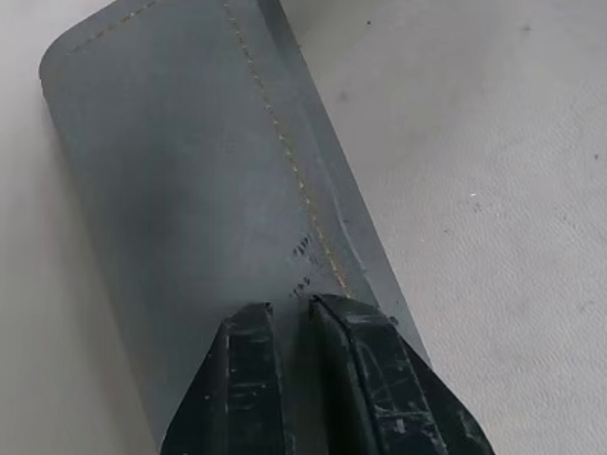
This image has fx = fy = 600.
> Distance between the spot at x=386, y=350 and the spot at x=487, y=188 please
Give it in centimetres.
about 7.1 centimetres
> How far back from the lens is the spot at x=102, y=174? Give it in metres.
about 0.126 metres
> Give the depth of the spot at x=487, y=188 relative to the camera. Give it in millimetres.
about 137 millimetres
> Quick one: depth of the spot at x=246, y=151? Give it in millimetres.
about 120 millimetres
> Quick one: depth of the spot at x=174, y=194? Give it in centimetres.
about 12.1 centimetres
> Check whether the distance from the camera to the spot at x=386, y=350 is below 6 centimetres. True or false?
false
